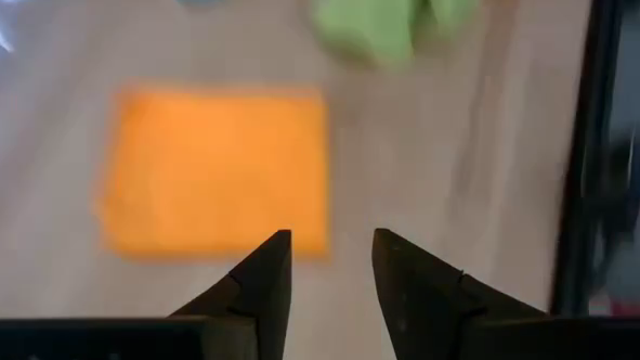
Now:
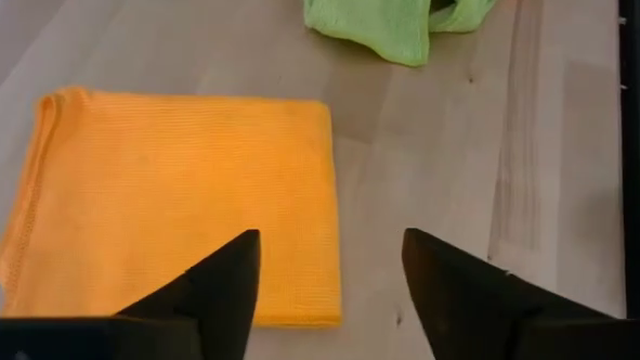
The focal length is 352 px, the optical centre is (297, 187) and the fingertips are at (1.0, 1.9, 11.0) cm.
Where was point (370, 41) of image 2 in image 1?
[362, 44]
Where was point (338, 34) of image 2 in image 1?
[337, 38]
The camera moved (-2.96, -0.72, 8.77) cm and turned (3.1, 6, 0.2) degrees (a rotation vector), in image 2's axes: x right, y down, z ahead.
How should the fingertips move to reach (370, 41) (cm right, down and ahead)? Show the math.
Match in image 1: (362, 44)
Lens distortion: small
With the camera's turn undone = (362, 44) rotated by (-3.1, -6, -0.2) degrees = (323, 67)
Disparity in x = 323 - 370 = -47 px
Pixels from centre = 323 - 297 = 26 px
Depth = (focal length * move right - pixels from centre * move ahead) / disparity = (352 * (-2.96) - 26 * 8.77) / (-47) = (-1041.92 - 228.02) / (-47) = -1269.94 / (-47) = 27.0 cm
Right of the camera = (x - centre x) * depth / focal length = (370 - 297) * 27.0 / 352 = 5.6 cm
Down from the camera = (y - centre y) * depth / focal length = (41 - 187) * 27.0 / 352 = -11.2 cm
From the fingertips = (right, down, depth) - fingertips = (5.6, -11.2, 27.0) - (1.0, 1.9, 11.0) = (4.6, -13.1, 16.0) cm
Between the fingers? no
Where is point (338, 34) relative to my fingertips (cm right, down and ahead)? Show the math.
Match in image 1: (337, 38)
Lens distortion: small
With the camera's turn undone = (337, 38) rotated by (-3.1, -6, -0.2) degrees = (299, 61)
Disparity in x = 299 - 338 = -39 px
Pixels from centre = 299 - 297 = 2 px
Depth = (focal length * move right - pixels from centre * move ahead) / disparity = (352 * (-2.96) - 2 * 8.77) / (-39) = (-1041.92 - 17.54) / (-39) = -1059.46 / (-39) = 27.2 cm
Right of the camera = (x - centre x) * depth / focal length = (338 - 297) * 27.2 / 352 = 3.2 cm
Down from the camera = (y - centre y) * depth / focal length = (34 - 187) * 27.2 / 352 = -11.8 cm
From the fingertips = (right, down, depth) - fingertips = (3.2, -11.8, 27.2) - (1.0, 1.9, 11.0) = (2.2, -13.7, 16.2) cm
Between the fingers? no
